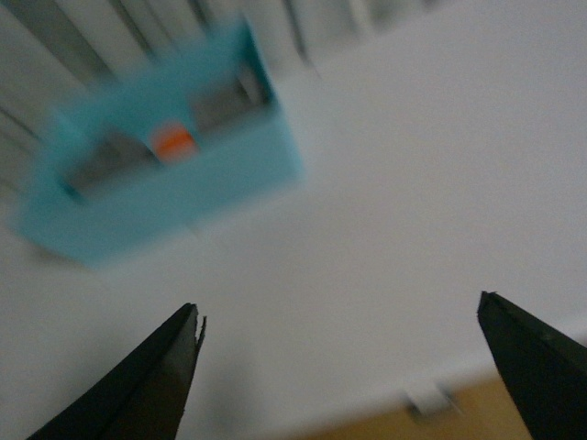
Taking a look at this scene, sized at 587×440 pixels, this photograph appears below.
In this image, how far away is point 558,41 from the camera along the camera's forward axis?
0.407 metres

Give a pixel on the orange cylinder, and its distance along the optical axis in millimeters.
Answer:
(173, 141), 407 millimeters

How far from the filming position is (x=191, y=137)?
41.5 centimetres

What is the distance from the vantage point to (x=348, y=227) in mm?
368

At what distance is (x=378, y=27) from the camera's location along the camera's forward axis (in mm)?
533

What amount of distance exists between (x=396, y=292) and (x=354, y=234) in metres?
0.073

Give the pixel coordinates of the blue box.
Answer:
[183, 193]

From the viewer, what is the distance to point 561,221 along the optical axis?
30.2cm

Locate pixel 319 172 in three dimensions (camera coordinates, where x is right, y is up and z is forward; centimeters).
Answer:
(2.9, 5.9, 42.0)

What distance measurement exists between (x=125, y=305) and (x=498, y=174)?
1.358 feet

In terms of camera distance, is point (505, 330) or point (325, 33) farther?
point (325, 33)

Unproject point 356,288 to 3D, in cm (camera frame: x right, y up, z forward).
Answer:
(5.6, -5.8, 33.1)

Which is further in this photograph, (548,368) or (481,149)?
(481,149)

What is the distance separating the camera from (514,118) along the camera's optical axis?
37.2cm

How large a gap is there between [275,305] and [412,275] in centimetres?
12.9

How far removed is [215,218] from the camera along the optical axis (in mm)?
435

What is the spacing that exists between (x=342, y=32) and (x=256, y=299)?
42.2cm

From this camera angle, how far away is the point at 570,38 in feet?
1.326
